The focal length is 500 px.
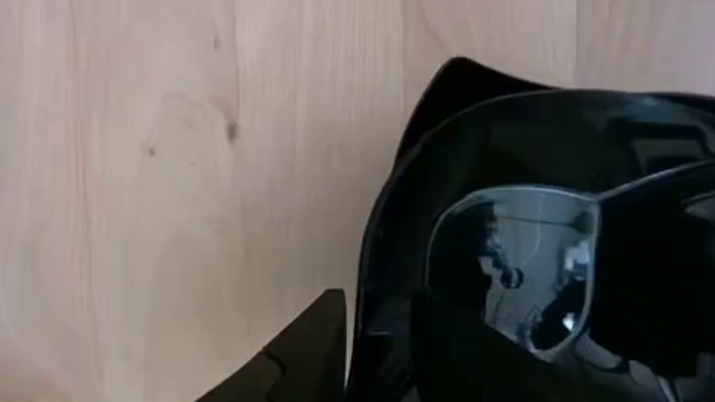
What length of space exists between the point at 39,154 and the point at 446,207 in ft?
0.387

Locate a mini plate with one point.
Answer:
(558, 250)

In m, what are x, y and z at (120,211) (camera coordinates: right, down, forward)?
(-0.070, 0.003, 0.142)

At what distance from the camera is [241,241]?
0.473ft

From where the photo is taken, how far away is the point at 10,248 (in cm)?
14.1

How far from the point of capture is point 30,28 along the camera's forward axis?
0.453 feet

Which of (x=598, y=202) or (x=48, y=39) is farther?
(x=48, y=39)

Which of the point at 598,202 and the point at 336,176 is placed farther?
the point at 336,176

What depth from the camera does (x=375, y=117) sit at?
14.4 centimetres

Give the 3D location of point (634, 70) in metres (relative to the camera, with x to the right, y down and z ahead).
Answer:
(0.077, -0.037, 0.148)

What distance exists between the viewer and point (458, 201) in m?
0.110

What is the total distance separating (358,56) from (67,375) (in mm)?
130

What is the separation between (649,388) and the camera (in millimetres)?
113

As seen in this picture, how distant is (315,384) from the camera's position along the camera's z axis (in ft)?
0.208

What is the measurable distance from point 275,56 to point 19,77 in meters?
0.075

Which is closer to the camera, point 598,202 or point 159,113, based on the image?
point 598,202

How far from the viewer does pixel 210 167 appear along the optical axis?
0.143 m

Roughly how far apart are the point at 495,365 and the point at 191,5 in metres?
0.124
